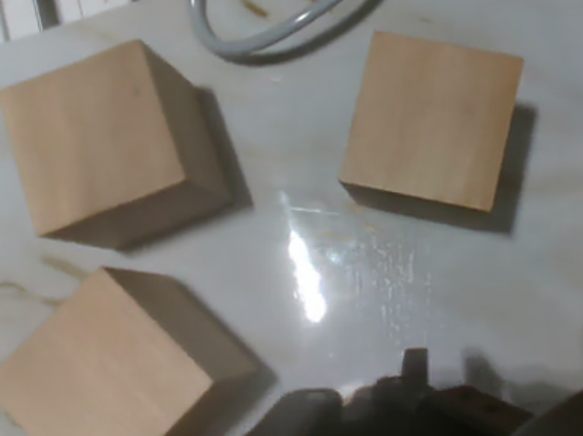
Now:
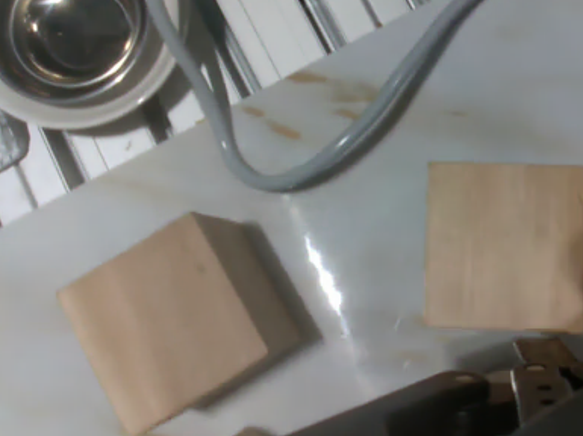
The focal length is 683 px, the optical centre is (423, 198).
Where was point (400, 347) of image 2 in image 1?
[326, 229]
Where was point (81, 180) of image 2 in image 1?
[55, 23]
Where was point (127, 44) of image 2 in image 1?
out of view
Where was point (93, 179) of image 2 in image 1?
[67, 23]
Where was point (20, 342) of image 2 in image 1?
out of view
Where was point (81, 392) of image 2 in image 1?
[11, 219]
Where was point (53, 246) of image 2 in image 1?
[15, 78]
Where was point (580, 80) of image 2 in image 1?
[549, 8]
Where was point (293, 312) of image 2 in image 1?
[229, 179]
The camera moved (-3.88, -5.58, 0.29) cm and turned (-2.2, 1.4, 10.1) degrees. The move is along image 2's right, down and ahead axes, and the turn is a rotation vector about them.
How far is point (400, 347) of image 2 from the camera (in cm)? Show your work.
Match in image 1: (326, 229)
Lens distortion: small
With the camera's turn undone = (326, 229) rotated by (2.2, -1.4, -10.1) degrees = (314, 221)
Parallax in y = 221 - 347 = -126 px
Pixels from centre = 221 - 198 = 23 px
Depth = (focal length · move down - pixels from centre · move ahead) / parallax = (683 · (-5.58) - 23 · 0.29) / (-126) = (-3811.14 - 6.67) / (-126) = -3817.81 / (-126) = 30.3 cm
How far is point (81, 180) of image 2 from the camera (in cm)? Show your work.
Match in image 1: (55, 23)
Lens distortion: small
With the camera's turn undone = (55, 23) rotated by (2.2, -1.4, -10.1) degrees = (2, 63)
Parallax in y = 63 - 180 = -117 px
Pixels from centre = 63 - 198 = -135 px
Depth = (focal length · move down - pixels from centre · move ahead) / parallax = (683 · (-5.58) - (-135) · 0.29) / (-117) = (-3811.14 - (-39.15)) / (-117) = -3771.99 / (-117) = 32.2 cm
